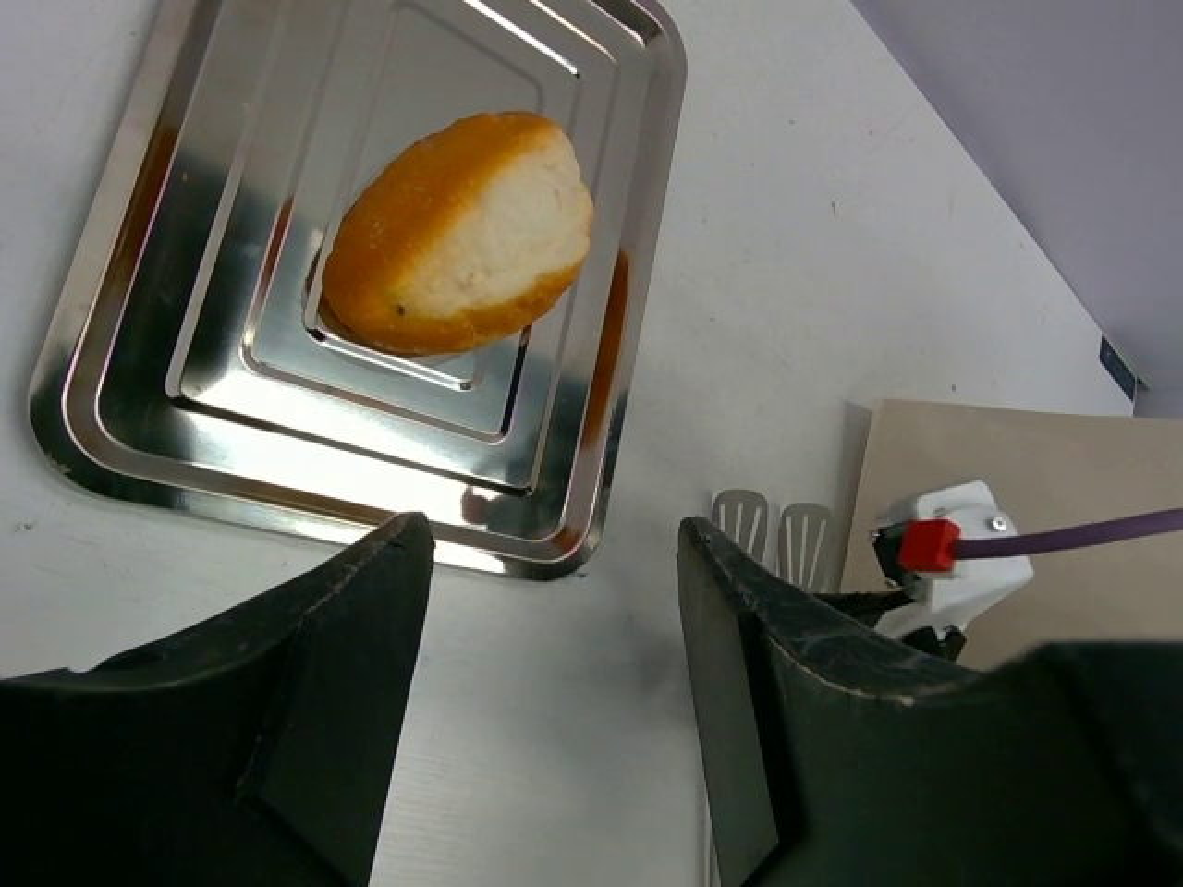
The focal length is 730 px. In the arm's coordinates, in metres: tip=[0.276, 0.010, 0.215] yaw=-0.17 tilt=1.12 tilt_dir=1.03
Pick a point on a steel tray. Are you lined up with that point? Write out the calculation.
Steel tray: pixel (198, 388)
Spot straight below the gripper: (290, 528)
Error right in the picture ~ -0.038 m
Error up in the picture ~ 0.057 m
Picture right, in the arm's axes = (cos(yaw), sin(yaw)) = (cos(-0.17), sin(-0.17)) = (0.986, -0.169)
Picture up, in the arm's axes = (-sin(yaw), cos(yaw)) = (0.169, 0.986)
Move = error right * picture right + error up * picture up = -0.038 * (0.986, -0.169) + 0.057 * (0.169, 0.986) = (-0.028, 0.063) m
Target = tip + move = (0.276, 0.010) + (-0.028, 0.063) = (0.248, 0.073) m
Length of the move = sqrt((-0.028)**2 + 0.063**2) = 0.069 m
Lined up (within 0.02 m)? 0.069 >= 0.02, so no
